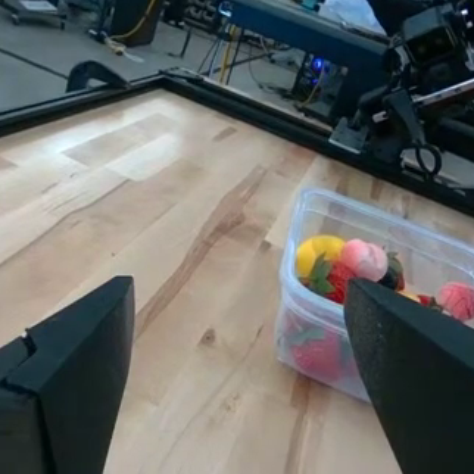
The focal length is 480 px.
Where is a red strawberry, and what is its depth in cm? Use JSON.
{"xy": [317, 343], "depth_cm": 29.5}
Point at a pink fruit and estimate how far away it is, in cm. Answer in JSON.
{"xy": [362, 255], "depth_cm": 33.1}
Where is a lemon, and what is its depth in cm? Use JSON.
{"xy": [323, 245], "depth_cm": 35.7}
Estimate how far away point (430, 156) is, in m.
0.790
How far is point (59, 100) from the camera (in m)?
0.602
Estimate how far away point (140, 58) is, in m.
3.590
